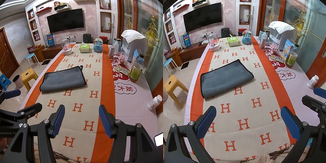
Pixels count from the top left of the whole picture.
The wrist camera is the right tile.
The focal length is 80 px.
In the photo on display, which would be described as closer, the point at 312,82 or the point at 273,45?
the point at 312,82

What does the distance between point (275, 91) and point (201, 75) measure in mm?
445

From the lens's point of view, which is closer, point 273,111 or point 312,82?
point 273,111

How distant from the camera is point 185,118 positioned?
0.917ft

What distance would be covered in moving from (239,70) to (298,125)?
1.440 feet

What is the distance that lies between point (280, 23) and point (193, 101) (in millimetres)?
946

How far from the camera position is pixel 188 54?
168.7 centimetres

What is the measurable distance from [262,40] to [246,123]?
663mm

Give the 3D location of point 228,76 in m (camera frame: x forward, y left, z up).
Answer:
(0.442, 0.090, 0.029)

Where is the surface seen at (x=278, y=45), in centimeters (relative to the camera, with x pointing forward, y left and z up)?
(65.0, -33.1, 35.8)

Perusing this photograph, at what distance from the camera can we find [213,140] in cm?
23.5

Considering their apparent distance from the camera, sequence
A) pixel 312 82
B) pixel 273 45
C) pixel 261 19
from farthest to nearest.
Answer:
pixel 261 19, pixel 273 45, pixel 312 82

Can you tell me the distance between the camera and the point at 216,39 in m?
0.61

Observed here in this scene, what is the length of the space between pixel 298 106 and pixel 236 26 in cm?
218.6

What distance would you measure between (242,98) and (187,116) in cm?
31.7

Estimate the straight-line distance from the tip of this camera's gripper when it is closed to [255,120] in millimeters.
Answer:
220

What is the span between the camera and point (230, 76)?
442 millimetres

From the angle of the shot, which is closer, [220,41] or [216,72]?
[216,72]

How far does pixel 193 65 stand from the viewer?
170.4 centimetres

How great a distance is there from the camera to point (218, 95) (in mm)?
377

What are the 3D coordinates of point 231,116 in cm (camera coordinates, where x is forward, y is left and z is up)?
(31.2, 5.9, -15.5)

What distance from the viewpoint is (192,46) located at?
1.70 meters

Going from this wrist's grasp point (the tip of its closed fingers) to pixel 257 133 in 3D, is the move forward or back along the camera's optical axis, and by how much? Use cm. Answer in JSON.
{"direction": "forward", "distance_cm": 13.7}

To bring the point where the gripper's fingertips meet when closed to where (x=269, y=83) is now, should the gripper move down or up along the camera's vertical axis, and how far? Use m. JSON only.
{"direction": "up", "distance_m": 0.029}

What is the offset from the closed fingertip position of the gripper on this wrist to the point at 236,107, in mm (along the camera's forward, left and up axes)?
(211, 40, -79)

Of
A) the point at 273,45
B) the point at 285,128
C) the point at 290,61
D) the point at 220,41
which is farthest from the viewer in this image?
the point at 220,41

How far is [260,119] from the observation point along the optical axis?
11.99 inches
